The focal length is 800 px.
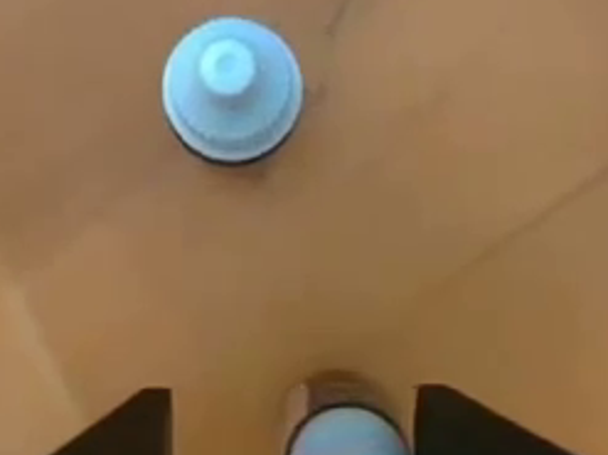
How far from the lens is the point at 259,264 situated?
5.75 inches

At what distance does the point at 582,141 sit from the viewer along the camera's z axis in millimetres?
150

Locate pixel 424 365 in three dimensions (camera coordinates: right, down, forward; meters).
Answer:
(0.022, 0.026, 0.150)

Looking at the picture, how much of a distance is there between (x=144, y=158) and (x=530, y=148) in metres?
0.070

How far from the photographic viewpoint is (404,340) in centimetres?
15.0

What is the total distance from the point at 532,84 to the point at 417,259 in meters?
0.037

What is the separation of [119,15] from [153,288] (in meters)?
0.049

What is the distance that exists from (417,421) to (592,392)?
0.212 ft

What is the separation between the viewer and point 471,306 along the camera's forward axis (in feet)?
0.494

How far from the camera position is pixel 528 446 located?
8.5 cm

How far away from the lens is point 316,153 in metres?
0.146

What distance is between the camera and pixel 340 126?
0.480ft

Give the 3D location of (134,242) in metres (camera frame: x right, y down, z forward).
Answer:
(-0.031, 0.003, 0.143)

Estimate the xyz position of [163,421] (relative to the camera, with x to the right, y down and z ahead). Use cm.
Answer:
(-1.7, 2.3, 9.3)

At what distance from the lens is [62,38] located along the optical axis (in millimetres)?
141

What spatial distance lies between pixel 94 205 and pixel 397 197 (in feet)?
0.180

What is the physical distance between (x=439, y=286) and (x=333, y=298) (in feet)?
0.064

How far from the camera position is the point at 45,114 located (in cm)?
14.0
